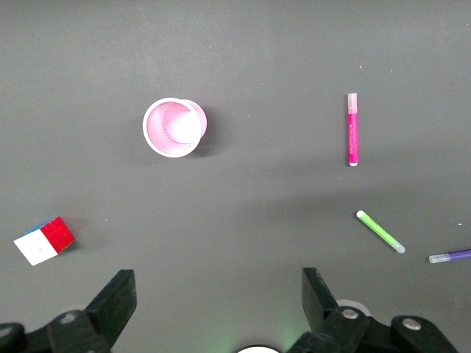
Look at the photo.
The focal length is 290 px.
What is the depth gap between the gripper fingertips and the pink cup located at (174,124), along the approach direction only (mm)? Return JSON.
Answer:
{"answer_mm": 370}
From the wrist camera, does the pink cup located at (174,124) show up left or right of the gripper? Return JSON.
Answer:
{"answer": "left"}
